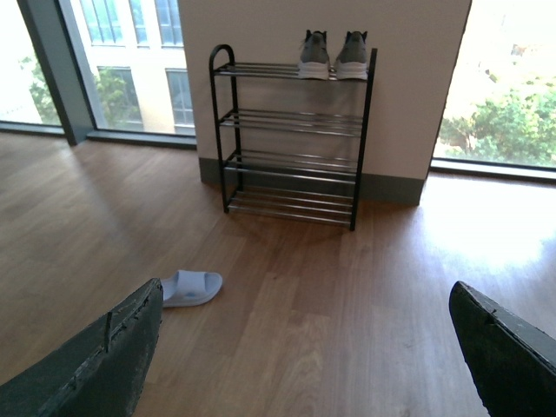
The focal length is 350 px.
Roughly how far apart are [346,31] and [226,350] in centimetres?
94.6

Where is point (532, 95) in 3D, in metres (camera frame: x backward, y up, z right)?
(-1.302, 0.447, 0.964)

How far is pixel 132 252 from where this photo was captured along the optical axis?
3.368ft

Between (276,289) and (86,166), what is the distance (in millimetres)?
1135

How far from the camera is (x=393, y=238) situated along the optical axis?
1095 millimetres

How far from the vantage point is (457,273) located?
3.145 feet

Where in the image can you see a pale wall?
(408, 78)

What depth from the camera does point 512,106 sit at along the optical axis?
133.5cm

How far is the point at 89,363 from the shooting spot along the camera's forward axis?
6.7cm

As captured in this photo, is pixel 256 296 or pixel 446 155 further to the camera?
pixel 446 155

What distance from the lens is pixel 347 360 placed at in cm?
73.4

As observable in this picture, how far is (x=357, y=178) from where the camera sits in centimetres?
112.7

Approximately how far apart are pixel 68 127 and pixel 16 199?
0.623 m

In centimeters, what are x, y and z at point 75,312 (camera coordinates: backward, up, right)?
(-83.6, -24.3, -49.5)

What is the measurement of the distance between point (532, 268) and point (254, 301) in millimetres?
795

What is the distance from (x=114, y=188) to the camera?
136.4 centimetres

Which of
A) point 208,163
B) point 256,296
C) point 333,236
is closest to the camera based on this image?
point 256,296

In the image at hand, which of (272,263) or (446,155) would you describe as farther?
(446,155)
